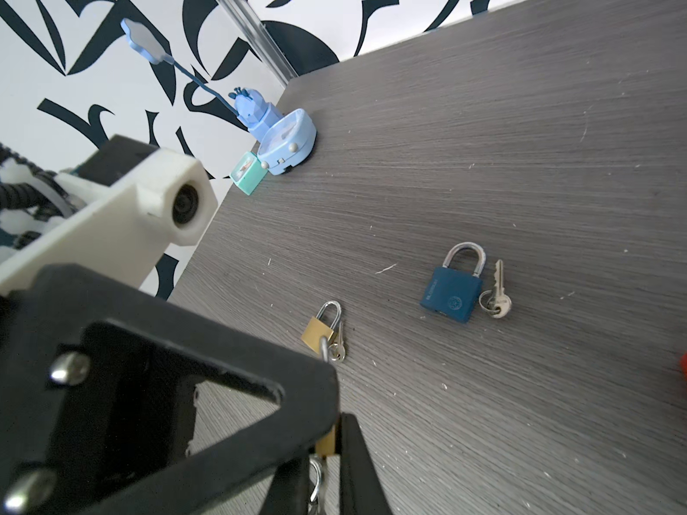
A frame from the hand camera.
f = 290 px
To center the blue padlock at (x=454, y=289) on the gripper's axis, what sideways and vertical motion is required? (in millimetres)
right: 105 / down: 34
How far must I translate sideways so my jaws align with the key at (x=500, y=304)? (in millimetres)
right: 131
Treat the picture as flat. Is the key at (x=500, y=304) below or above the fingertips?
Above
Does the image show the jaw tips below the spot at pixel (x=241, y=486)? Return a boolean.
False
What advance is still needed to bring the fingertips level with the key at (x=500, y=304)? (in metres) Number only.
0.115
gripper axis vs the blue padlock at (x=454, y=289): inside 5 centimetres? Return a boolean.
False
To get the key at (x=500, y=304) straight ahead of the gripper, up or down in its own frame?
down
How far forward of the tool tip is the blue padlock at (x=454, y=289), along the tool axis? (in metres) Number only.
0.134
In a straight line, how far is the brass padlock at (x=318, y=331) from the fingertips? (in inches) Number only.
8.2
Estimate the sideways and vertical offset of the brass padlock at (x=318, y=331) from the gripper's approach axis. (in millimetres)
left: 4 / down: 107
